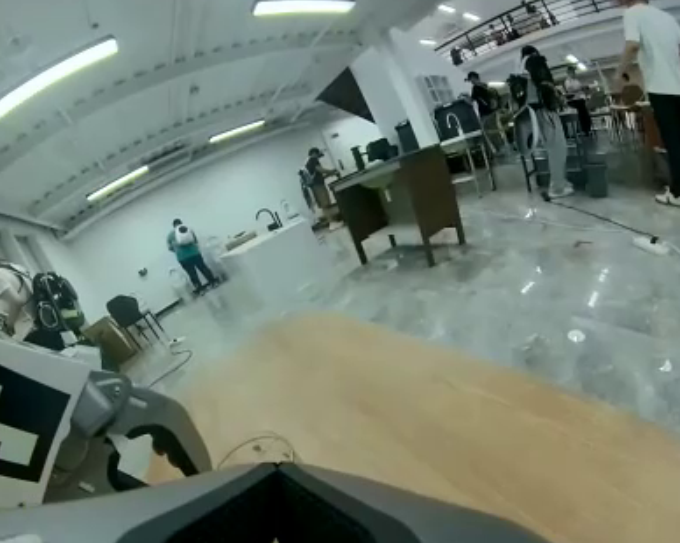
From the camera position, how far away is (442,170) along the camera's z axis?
1.855 metres

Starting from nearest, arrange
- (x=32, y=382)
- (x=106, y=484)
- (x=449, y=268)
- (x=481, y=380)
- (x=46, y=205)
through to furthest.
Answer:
(x=32, y=382) → (x=106, y=484) → (x=481, y=380) → (x=449, y=268) → (x=46, y=205)

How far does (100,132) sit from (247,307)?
306.1cm

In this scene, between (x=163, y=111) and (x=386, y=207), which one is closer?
(x=386, y=207)

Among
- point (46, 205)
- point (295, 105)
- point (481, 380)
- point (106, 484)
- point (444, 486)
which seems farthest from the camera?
point (295, 105)

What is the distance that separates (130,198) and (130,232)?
62.1cm

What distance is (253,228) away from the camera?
15.721ft

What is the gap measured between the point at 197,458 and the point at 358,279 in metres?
1.994

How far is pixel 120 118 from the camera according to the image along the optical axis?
2.536 m

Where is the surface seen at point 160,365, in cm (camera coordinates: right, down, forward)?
(-165.0, 81.7, 196.5)

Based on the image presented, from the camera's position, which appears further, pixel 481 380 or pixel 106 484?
pixel 481 380

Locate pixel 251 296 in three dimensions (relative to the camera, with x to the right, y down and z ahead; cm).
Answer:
(-92.5, 24.9, 268.4)

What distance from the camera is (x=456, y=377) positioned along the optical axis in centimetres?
32.1

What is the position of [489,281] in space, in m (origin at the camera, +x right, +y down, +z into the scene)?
(0.808, 0.025, 1.410)

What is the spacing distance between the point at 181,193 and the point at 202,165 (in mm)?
649

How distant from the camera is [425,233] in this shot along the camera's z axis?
179.6 cm

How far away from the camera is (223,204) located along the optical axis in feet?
15.012

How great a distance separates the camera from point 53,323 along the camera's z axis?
956 mm

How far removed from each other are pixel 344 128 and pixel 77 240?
18.047ft

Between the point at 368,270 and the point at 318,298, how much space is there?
48.3cm

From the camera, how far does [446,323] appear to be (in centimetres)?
120.4

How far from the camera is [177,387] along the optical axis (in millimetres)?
1454

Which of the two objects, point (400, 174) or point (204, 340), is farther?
point (204, 340)
